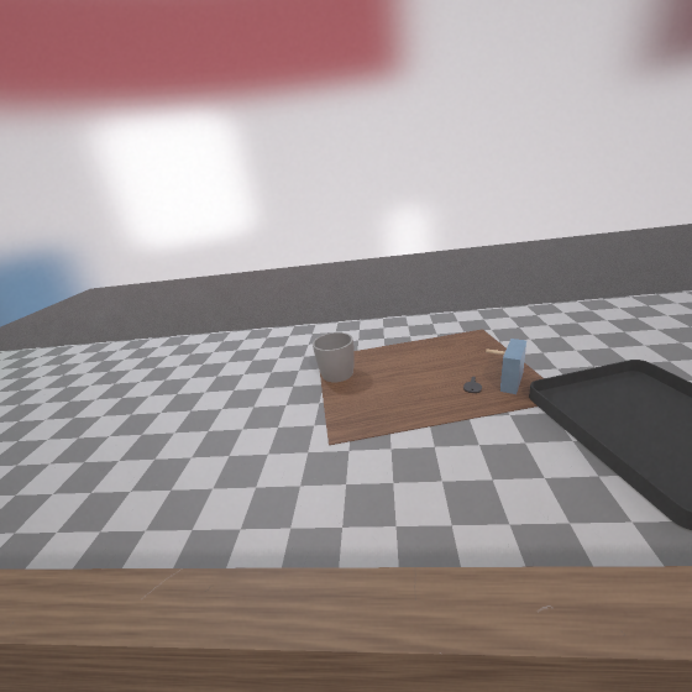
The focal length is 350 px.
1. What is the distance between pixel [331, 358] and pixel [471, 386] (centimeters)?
23.9
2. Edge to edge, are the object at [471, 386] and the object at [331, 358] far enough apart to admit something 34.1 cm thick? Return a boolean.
false
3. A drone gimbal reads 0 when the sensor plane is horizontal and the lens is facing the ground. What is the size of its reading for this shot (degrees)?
64
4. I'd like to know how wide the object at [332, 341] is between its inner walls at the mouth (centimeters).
6.8
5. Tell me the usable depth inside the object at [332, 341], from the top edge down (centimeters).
6.4
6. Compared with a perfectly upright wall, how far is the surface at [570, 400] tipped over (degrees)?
90
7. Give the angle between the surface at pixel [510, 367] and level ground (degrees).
90
